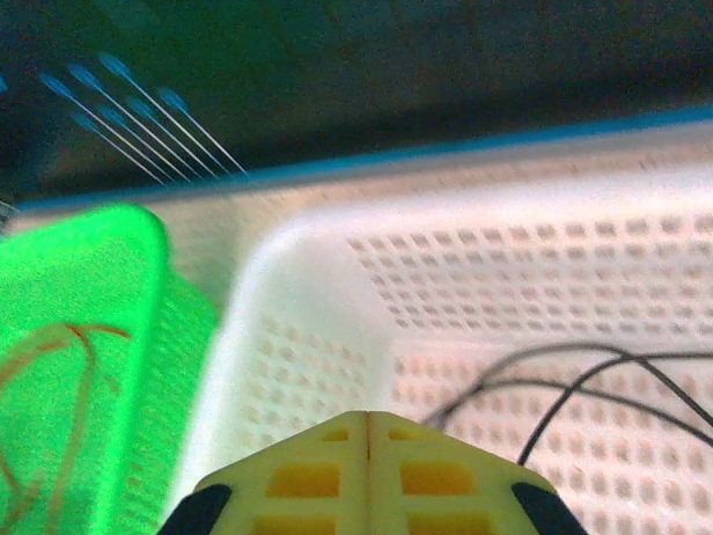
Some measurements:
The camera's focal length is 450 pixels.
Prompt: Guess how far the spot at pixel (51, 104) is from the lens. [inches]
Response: 15.3 in.

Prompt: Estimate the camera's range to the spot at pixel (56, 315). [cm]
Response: 41.9 cm.

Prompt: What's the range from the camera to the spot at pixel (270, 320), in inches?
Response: 8.4 in.

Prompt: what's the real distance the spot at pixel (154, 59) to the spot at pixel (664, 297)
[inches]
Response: 13.5 in.

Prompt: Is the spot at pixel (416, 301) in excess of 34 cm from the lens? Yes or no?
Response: No.

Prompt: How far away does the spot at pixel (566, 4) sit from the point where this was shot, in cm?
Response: 23.1 cm.

